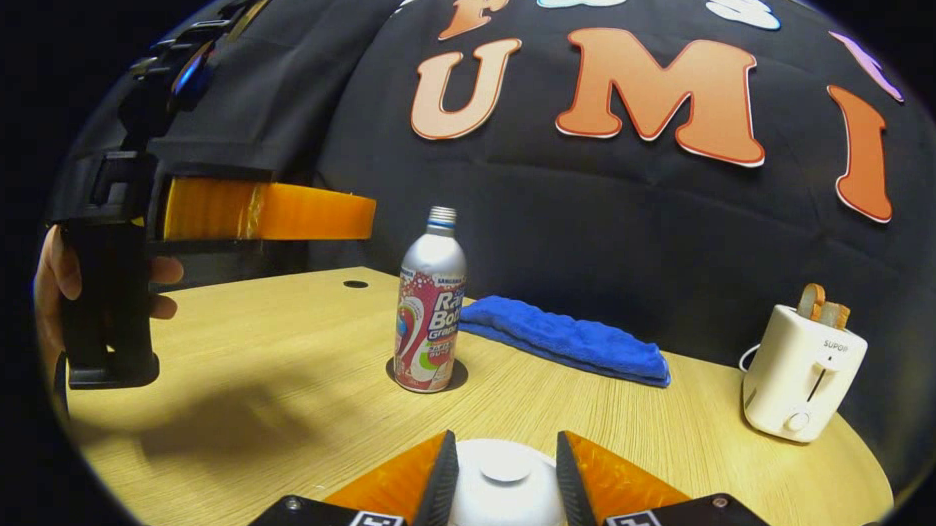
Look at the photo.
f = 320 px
Q1. For a 4 inches opening, is the bottle narrow enough? Format: JSON
A1. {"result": true}

Q2. I need to know which of the bottle and the blue towel is farther from the camera. Format: JSON
A2. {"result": "blue towel"}

